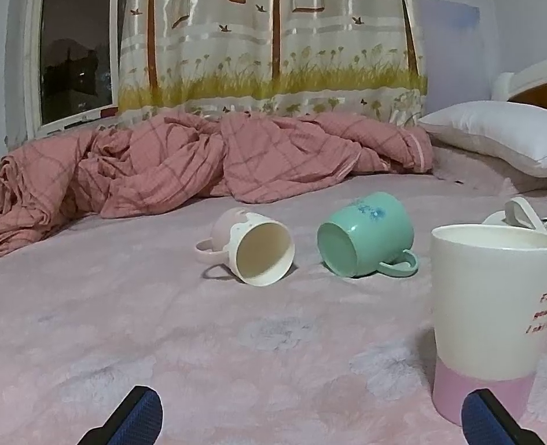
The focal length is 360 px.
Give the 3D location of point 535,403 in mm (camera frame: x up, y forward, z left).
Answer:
(-105, 153, -161)

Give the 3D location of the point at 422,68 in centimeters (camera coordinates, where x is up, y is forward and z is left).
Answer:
(63.9, 124.3, -56.4)

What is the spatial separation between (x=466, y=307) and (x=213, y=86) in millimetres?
1270

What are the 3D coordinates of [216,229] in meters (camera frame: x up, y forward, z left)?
(-0.008, 0.460, 0.074)

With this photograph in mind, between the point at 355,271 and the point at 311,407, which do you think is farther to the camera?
the point at 355,271

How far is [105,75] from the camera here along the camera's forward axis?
4.552 feet

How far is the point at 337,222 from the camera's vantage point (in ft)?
1.303

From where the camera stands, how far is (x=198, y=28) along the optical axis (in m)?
1.168

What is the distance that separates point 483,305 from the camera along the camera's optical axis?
0.139 meters

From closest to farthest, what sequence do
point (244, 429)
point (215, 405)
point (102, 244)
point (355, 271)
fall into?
point (244, 429) → point (215, 405) → point (355, 271) → point (102, 244)

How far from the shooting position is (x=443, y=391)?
166mm

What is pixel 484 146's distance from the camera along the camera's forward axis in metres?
0.925

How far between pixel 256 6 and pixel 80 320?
131.8 cm

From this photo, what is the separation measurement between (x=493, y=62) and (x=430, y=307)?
159.0 cm

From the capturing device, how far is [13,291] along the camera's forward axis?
0.468 metres

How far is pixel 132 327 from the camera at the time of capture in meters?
0.327

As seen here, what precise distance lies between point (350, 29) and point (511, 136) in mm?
706

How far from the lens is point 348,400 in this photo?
0.650ft

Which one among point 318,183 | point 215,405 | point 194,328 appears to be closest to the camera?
point 215,405

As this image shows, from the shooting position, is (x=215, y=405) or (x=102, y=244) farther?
(x=102, y=244)

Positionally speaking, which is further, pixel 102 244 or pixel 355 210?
pixel 102 244

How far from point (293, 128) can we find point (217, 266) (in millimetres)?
754

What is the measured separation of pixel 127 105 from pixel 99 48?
47.1cm
